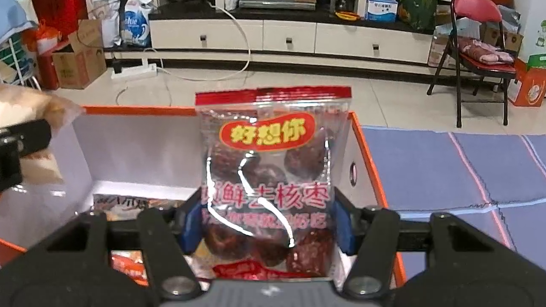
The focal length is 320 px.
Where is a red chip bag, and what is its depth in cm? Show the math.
Location: (274, 145)
Endpoints: (202, 187), (333, 180)
Apparent size = sqrt((333 - 202)^2 + (187 - 180)^2) = 131 px
Actual size ≈ 5.0 cm
Distance = focal length * actual size / apparent size = 320 * 5.0 / 131 = 12.2 cm
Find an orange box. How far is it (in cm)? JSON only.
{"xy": [528, 88], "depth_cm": 125.9}
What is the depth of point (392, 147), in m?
0.391
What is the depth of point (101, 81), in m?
1.427
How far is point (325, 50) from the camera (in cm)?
142.2
